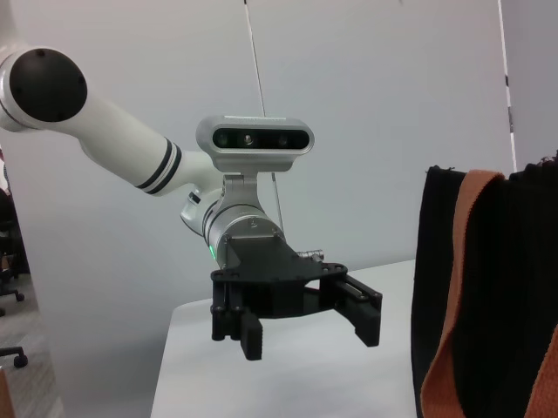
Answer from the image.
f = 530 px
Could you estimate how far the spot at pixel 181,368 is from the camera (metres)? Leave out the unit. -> 0.638
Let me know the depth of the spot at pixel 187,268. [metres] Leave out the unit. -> 0.861
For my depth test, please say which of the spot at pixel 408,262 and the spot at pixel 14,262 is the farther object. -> spot at pixel 14,262
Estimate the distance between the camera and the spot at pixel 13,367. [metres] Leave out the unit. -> 2.366
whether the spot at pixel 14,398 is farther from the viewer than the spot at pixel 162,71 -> yes
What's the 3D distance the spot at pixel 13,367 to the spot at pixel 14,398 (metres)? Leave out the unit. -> 0.330
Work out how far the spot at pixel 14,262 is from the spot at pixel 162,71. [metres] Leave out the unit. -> 2.993
